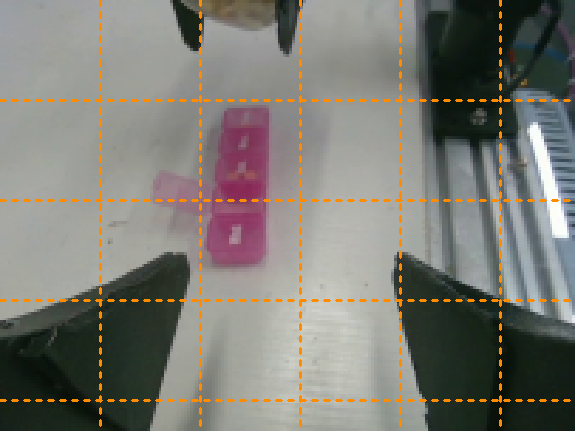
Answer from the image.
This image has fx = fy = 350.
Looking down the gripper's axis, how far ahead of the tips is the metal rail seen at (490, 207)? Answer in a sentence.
I'd say 3.8 in.

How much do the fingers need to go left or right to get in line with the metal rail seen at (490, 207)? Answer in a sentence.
It comes to 6.0 in to the right.

